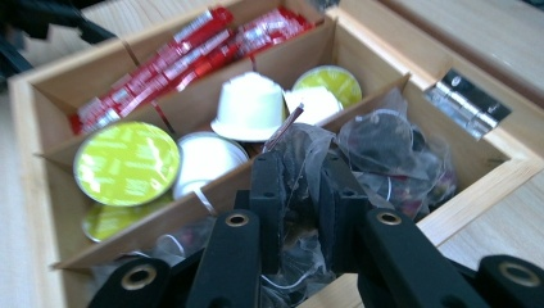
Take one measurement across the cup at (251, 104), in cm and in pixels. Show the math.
Physical size ≈ 4.3 cm
Edges: (241, 140), (261, 75)
Size in the image = sqrt((261 - 241)^2 + (140 - 75)^2) = 68 px
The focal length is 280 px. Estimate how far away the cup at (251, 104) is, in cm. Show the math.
Depth = focal length * physical size / size in the image = 280 * 4.3 / 68 = 17.7 cm
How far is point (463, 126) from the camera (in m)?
0.148
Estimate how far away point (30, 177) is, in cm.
14.9
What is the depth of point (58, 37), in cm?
34.2
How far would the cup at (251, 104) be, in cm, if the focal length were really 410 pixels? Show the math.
Depth = focal length * physical size / size in the image = 410 * 4.3 / 68 = 25.9 cm
